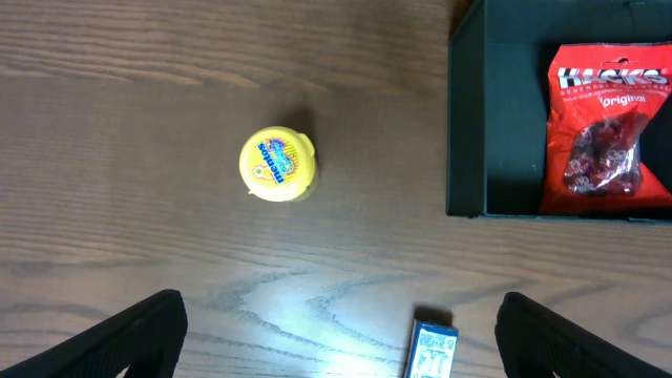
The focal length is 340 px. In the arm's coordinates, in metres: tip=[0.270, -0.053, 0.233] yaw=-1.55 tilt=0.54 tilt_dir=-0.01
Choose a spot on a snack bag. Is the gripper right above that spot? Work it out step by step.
Snack bag: pixel (607, 78)
Going straight down, the gripper lands at: (331, 243)
Offset right in the picture ≈ 0.246 m
Offset up in the picture ≈ 0.152 m
Picture right, in the arm's axes = (cos(yaw), sin(yaw)) = (cos(-1.55), sin(-1.55)) = (0.021, -1.000)
Picture up, in the arm's axes = (-sin(yaw), cos(yaw)) = (1.000, 0.021)
Move = offset right · picture right + offset up · picture up = 0.246 · (0.021, -1.000) + 0.152 · (1.000, 0.021) = (0.157, -0.243) m
New position = tip + move = (0.270, -0.053) + (0.157, -0.243) = (0.427, -0.296) m
Distance to move = √(0.157² + (-0.243)²) = 0.289 m
Lined up (within 0.02 m)? 0.289 ≥ 0.02, so no
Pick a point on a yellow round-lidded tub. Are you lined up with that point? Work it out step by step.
Yellow round-lidded tub: pixel (278, 164)
Going straight down, the gripper lands at: (331, 243)
Offset right in the picture ≈ -0.040 m
Offset up in the picture ≈ 0.065 m
Picture right, in the arm's axes = (cos(yaw), sin(yaw)) = (cos(-1.55), sin(-1.55)) = (0.021, -1.000)
Picture up, in the arm's axes = (-sin(yaw), cos(yaw)) = (1.000, 0.021)
Move = offset right · picture right + offset up · picture up = -0.040 · (0.021, -1.000) + 0.065 · (1.000, 0.021) = (0.064, 0.041) m
New position = tip + move = (0.270, -0.053) + (0.064, 0.041) = (0.334, -0.012) m
Distance to move = √(0.064² + 0.041²) = 0.076 m
Lined up (within 0.02 m)? 0.076 ≥ 0.02, so no
